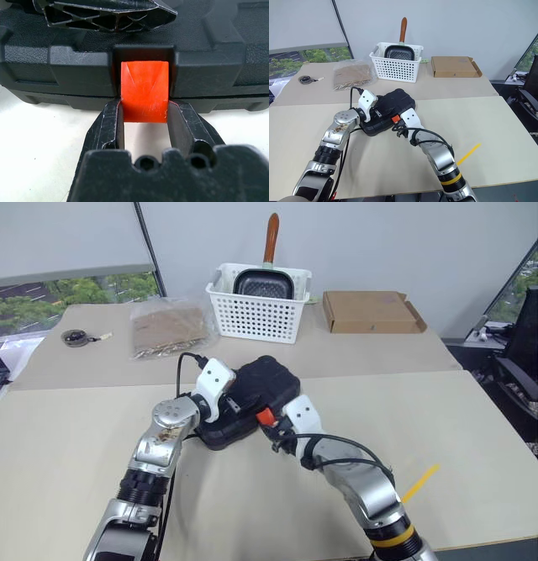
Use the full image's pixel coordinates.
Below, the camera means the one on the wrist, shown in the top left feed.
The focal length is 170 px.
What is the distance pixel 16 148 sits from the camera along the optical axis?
0.12m

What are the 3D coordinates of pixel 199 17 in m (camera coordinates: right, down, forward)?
(0.046, -0.057, 0.114)

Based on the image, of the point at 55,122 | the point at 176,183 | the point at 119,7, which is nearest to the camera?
the point at 176,183

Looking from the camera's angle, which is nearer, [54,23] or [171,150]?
[171,150]

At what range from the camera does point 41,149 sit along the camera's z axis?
124mm

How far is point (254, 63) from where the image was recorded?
0.09 metres

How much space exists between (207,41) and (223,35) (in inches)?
0.46

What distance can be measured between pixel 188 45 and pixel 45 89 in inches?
3.79

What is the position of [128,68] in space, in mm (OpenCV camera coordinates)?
(-3, -18, 98)

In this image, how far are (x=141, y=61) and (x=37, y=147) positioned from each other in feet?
0.33

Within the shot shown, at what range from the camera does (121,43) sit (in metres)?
0.10

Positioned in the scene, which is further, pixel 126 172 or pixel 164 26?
pixel 164 26

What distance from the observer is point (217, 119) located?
12.8cm

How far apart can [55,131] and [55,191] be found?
4.4cm

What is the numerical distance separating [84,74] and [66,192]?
3.10 inches

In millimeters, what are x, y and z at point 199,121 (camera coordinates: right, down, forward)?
(30, 10, 75)

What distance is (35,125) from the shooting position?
0.13m

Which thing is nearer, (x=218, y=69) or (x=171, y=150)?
(x=171, y=150)

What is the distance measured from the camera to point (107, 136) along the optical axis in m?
0.06

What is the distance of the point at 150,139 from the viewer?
0.12 metres

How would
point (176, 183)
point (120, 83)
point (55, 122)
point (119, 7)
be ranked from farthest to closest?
1. point (55, 122)
2. point (120, 83)
3. point (119, 7)
4. point (176, 183)

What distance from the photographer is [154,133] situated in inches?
4.70

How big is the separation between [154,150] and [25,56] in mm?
98
